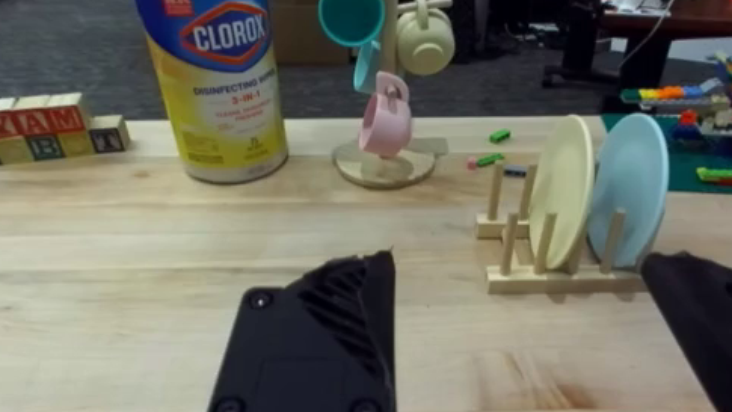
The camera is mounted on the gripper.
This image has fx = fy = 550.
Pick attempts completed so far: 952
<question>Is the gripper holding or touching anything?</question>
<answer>No, the gripper is open and isn't holding anything.</answer>
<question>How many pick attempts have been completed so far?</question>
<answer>So far, 952 pick attempts have been completed.</answer>
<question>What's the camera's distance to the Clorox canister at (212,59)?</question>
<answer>Roughly 48.0 centimeters.</answer>
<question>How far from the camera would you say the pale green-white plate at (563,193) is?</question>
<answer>Roughly 39.1 centimeters.</answer>
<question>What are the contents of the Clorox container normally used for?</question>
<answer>They are wipes used for cleaning and disinfecting surfaces.</answer>
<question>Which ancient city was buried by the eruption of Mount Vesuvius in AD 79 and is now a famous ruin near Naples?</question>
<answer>The city of Pompeii was buried by that eruption.</answer>
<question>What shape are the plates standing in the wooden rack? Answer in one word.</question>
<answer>Round</answer>
